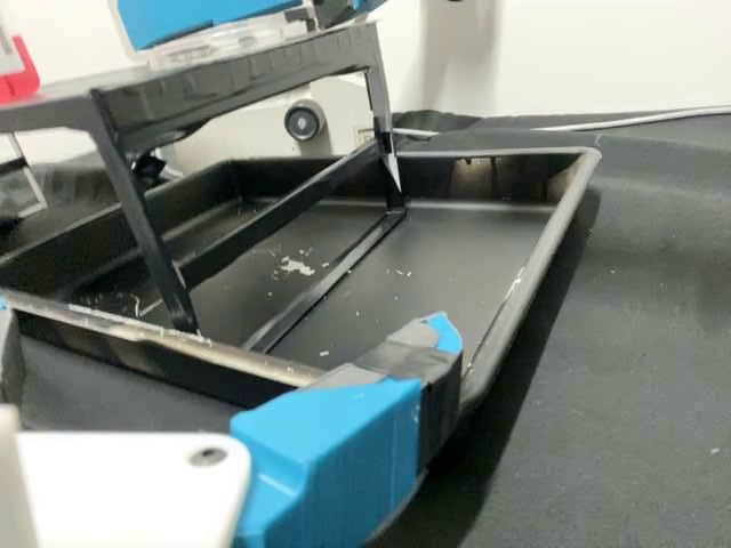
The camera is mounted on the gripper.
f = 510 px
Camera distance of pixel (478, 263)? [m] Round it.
0.33 m.
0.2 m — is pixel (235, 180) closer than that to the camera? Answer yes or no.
No.
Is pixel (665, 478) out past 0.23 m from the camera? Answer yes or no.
No.
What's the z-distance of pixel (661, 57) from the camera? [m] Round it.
0.56 m.
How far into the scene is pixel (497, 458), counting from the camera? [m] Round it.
0.20 m.
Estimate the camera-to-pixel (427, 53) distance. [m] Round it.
0.67 m.
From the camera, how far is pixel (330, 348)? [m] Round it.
0.28 m.
